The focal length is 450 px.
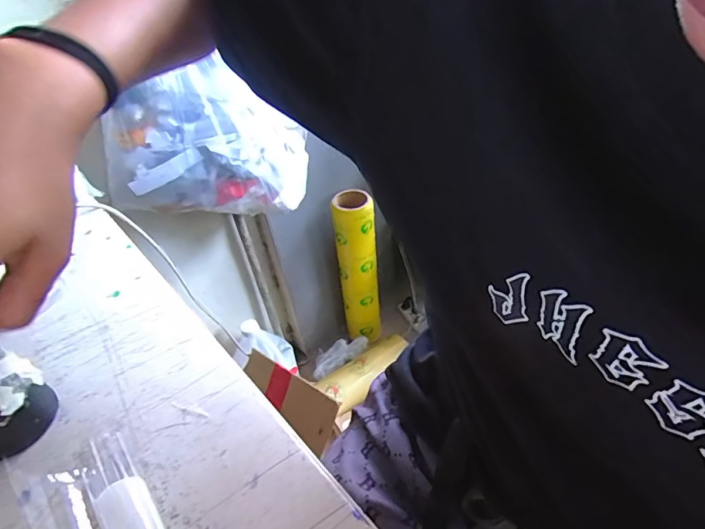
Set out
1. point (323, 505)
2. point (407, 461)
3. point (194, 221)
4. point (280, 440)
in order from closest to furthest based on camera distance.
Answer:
point (323, 505) → point (280, 440) → point (407, 461) → point (194, 221)

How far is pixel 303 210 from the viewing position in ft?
3.308

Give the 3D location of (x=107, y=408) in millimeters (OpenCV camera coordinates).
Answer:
(-190, 112, 350)

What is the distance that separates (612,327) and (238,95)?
25.64 inches

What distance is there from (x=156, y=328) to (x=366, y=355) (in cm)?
78.2

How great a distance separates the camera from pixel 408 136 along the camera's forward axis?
0.980 ft

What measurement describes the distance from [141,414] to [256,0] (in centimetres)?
31.8

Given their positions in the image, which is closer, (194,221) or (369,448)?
(369,448)

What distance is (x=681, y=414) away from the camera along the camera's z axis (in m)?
0.182

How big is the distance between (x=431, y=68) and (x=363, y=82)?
0.042 metres

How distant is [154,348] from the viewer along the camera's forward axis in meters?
0.393

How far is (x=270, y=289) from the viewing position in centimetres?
111.4

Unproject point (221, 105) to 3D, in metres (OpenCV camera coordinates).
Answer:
(-0.203, -0.248, 0.698)

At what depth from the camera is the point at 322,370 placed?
1.168 m

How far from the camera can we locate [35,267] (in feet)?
0.718

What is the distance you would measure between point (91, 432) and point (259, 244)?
0.729m

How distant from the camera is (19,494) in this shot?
30.0 centimetres

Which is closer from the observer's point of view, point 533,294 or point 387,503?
point 533,294

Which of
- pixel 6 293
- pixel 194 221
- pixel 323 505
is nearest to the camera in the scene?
pixel 6 293

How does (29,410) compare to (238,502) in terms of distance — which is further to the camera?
(29,410)

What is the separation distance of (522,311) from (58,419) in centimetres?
35.0

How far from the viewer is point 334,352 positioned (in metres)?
1.193

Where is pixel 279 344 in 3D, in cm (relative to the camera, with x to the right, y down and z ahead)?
(-18.3, 20.0, 112.1)
